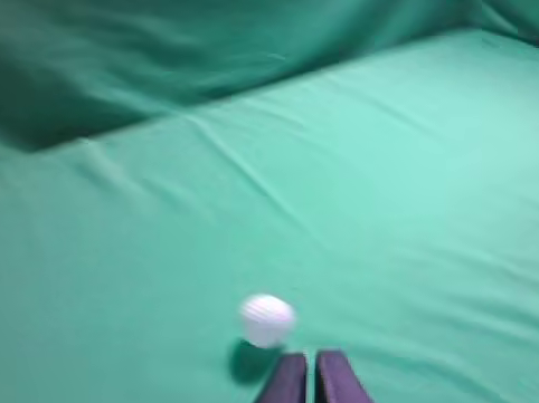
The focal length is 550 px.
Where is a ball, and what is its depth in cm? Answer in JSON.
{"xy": [266, 315], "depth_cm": 40.3}
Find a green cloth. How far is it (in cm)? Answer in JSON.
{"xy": [445, 195], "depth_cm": 57.3}
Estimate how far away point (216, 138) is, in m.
0.67
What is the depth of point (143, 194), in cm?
58.4
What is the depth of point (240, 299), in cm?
46.6
